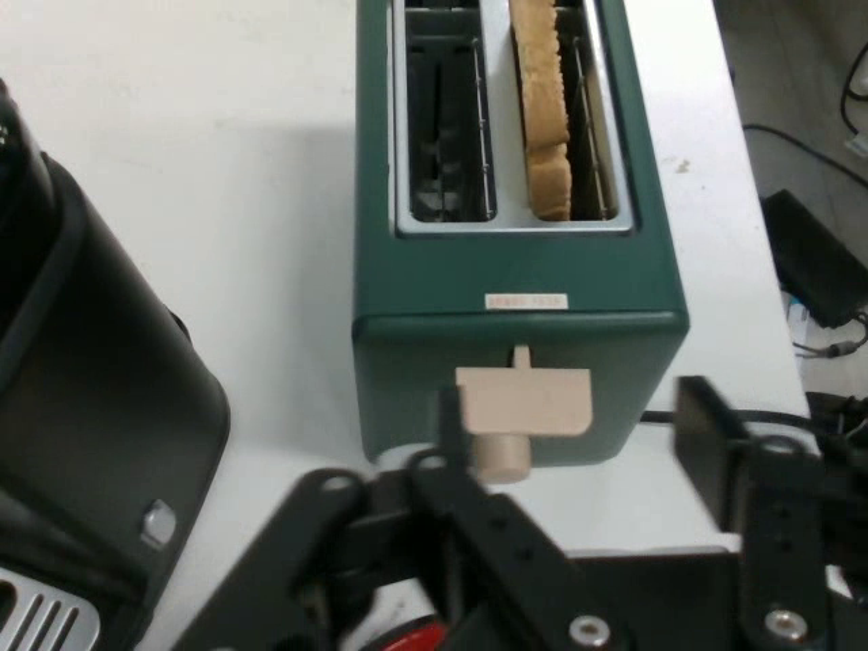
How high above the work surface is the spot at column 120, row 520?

About 3.1 inches

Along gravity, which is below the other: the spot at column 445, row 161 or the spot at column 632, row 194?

The spot at column 445, row 161

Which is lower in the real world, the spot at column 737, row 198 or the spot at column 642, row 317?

The spot at column 737, row 198

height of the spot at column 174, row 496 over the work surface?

About 1.6 inches

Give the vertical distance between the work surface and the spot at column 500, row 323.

About 6.1 inches

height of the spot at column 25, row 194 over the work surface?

About 8.2 inches

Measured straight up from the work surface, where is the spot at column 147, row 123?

About 0.0 inches

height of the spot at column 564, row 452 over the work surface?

About 1.0 inches

